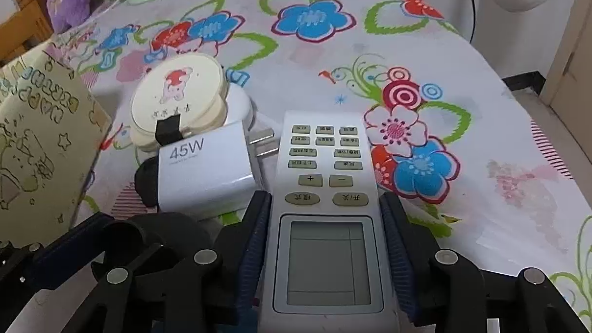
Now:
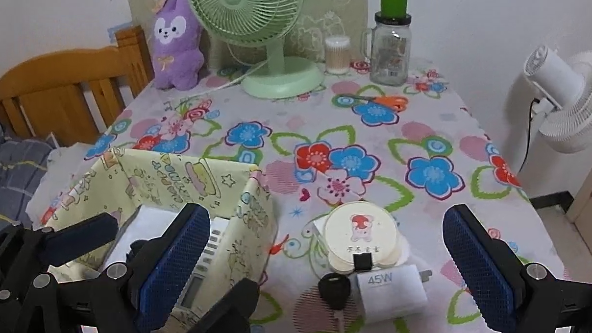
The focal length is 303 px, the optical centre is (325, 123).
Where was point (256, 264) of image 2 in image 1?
[62, 158]
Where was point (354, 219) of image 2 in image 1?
[168, 77]
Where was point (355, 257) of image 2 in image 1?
[159, 123]
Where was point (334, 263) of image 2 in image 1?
[137, 137]
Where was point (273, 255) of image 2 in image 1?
[103, 151]
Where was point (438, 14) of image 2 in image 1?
out of view
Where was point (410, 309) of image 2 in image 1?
[232, 189]
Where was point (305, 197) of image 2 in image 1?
hidden
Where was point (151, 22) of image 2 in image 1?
out of view
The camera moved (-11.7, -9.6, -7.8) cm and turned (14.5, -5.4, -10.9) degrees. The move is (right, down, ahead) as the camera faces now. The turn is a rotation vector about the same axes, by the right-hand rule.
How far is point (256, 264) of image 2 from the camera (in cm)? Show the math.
In image 1: (62, 158)
Lens distortion: too large to triangulate
Depth by eye ≈ 24.6 cm
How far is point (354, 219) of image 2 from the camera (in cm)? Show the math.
In image 1: (168, 77)
Lens distortion: too large to triangulate
Depth by eye ≈ 28.4 cm
